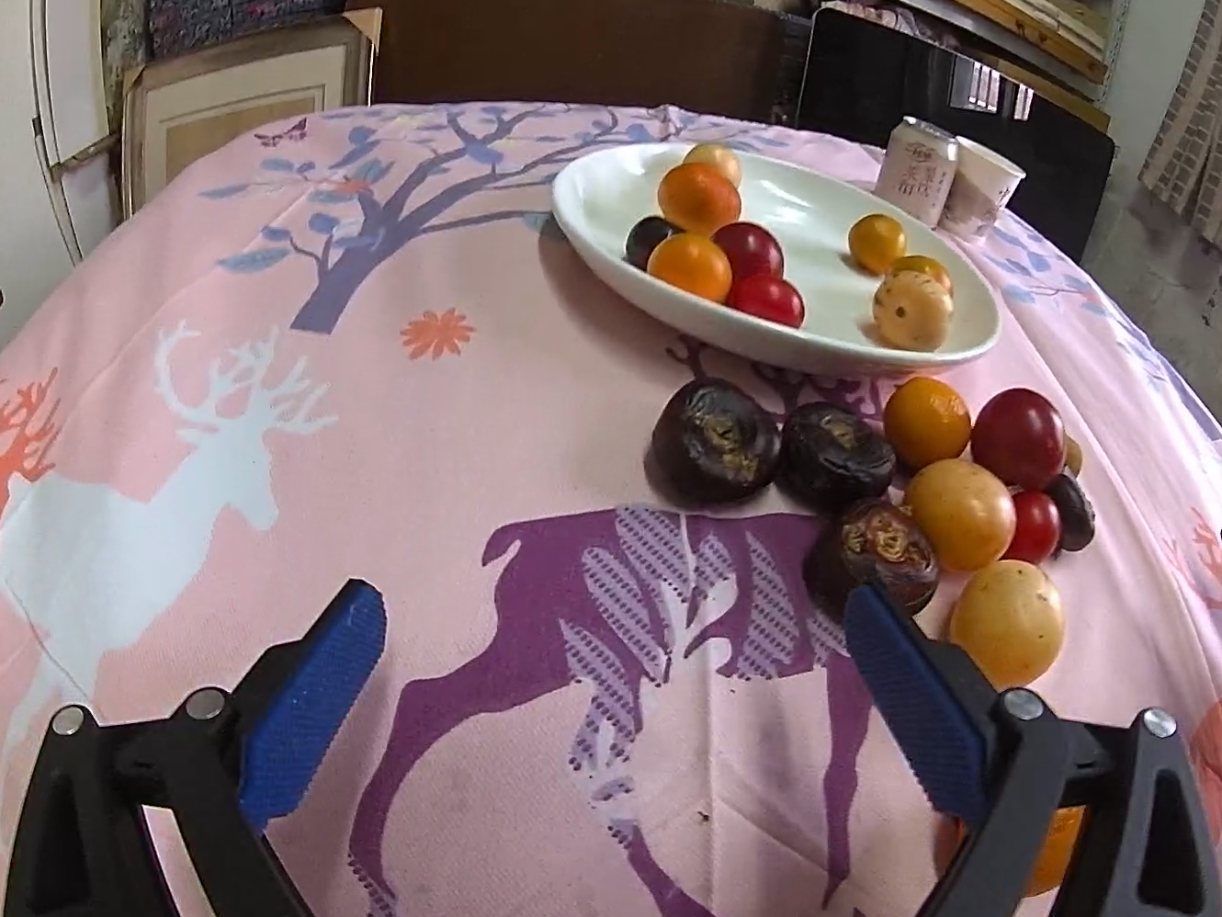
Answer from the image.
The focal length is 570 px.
3.5 inches wide hole, the dark fruit at (716, 447) pass or not
Answer: yep
The orange at (925, 418) or the white plate: which one is nearer the camera? Reply in plain English.
Answer: Going with the orange.
The dark fruit at (716, 447) to the white plate at (604, 190), how far? Reply in plain English.
Answer: Just about 8.2 inches.
